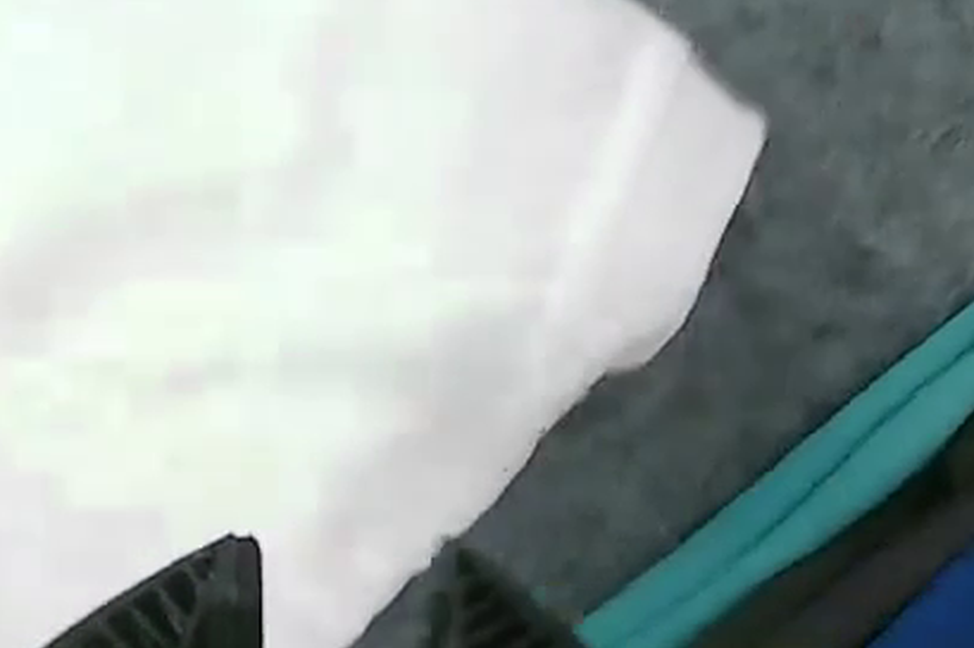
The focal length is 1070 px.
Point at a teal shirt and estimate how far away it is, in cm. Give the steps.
Pixel: (906, 413)
Edges: (791, 452), (849, 522)
Size in pixels = sqrt((849 - 791)^2 + (522 - 452)^2) = 91 px
Physical size ≈ 1.9 cm
Distance = focal length * physical size / size in pixels = 1070 * 1.9 / 91 = 22.3 cm
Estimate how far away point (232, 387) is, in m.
0.220
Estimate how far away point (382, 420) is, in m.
0.227
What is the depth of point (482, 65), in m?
0.218
